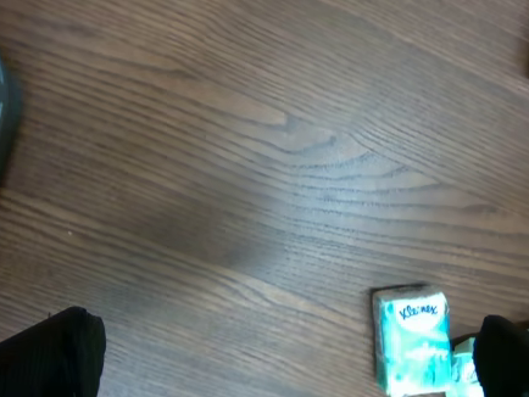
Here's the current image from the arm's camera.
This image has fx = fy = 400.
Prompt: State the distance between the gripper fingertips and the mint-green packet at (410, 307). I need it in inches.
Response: I'd put it at 8.5 inches.

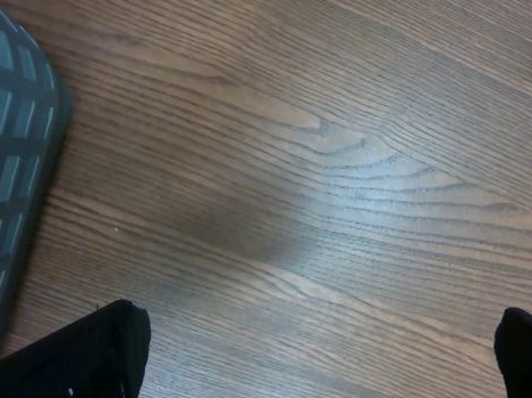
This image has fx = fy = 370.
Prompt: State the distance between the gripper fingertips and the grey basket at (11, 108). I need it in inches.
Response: I'd put it at 7.6 inches.

